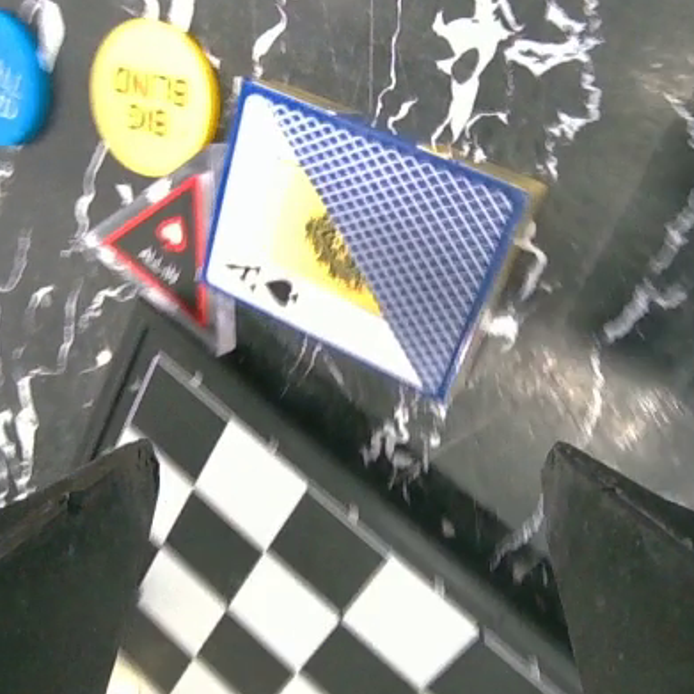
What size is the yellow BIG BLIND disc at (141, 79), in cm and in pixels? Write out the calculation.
Physical size: about 5.1 cm
Edge pixels: (110, 33), (192, 155)
Apparent size = sqrt((192 - 110)^2 + (155 - 33)^2) = 147 px
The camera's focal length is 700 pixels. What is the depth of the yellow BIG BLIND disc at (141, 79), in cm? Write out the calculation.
Depth = focal length * physical size / apparent size = 700 * 5.1 / 147 = 24.3 cm
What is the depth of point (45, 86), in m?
0.26
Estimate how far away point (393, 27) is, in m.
0.20
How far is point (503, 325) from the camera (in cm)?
20.8
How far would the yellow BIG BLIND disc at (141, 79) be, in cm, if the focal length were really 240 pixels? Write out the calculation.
Depth = focal length * physical size / apparent size = 240 * 5.1 / 147 = 8.3 cm
